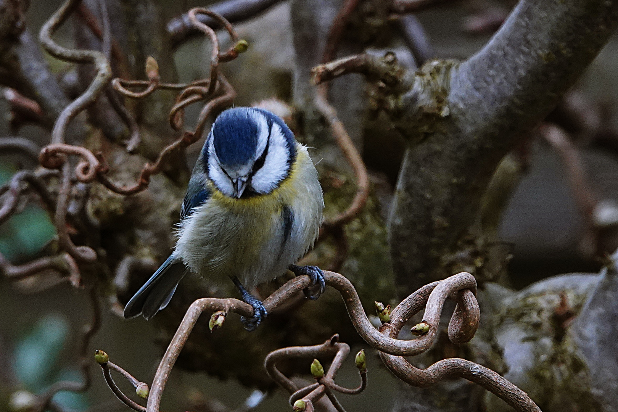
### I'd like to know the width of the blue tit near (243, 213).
about 5.4cm

